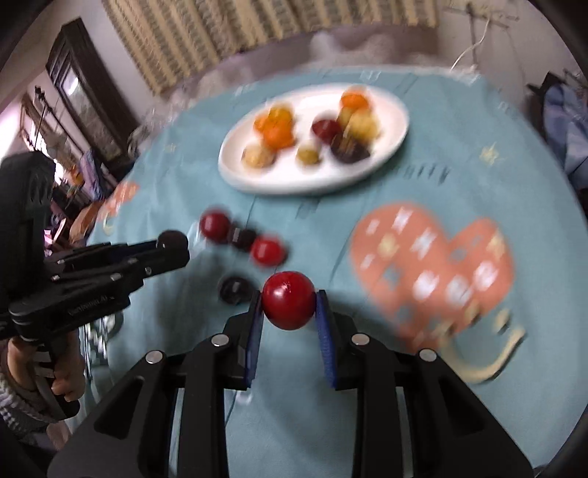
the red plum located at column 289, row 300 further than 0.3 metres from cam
no
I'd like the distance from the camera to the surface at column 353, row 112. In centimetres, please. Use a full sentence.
From where the picture was taken, the surface at column 353, row 112 is about 26.6 centimetres away.
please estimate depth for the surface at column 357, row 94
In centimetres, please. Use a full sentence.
From where the picture was taken, the surface at column 357, row 94 is about 26.4 centimetres away.
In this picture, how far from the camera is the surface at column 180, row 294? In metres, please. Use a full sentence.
Looking through the camera, the surface at column 180, row 294 is about 0.220 metres away.
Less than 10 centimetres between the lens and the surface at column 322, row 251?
no
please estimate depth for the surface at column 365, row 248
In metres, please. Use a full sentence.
The estimated depth of the surface at column 365, row 248 from the camera is 0.180 metres.
